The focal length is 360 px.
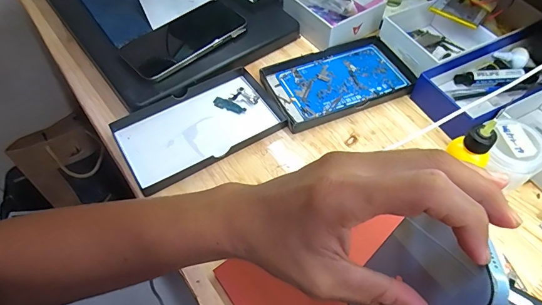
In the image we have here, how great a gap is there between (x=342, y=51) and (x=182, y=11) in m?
0.224

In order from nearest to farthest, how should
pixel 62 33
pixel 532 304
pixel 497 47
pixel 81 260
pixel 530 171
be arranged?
1. pixel 81 260
2. pixel 532 304
3. pixel 530 171
4. pixel 497 47
5. pixel 62 33

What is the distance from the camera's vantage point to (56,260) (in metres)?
0.256

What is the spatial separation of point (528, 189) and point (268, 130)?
0.923 feet

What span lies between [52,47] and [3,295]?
378 millimetres

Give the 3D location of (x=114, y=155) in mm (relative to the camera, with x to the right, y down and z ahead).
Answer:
(-175, 3, 408)

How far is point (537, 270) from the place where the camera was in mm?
334

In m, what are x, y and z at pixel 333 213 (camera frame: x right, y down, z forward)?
(0.029, 0.028, 0.170)

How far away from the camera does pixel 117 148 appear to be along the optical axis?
0.414 m

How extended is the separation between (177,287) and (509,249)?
0.990 meters

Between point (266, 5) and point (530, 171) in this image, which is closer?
point (530, 171)

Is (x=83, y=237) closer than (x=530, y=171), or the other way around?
(x=83, y=237)

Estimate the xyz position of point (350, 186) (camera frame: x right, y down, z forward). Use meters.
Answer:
(0.037, 0.016, 0.167)

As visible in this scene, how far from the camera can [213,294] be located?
31.9 centimetres

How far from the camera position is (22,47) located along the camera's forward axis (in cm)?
77.8

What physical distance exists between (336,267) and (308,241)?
20mm

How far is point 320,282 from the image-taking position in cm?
18.7

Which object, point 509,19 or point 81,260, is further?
point 509,19

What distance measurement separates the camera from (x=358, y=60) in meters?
0.481

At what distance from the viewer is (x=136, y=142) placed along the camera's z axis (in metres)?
0.414

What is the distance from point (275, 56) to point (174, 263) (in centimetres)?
33.4

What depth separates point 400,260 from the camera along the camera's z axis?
23.3 centimetres

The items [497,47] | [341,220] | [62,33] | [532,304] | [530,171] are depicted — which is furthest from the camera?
[62,33]
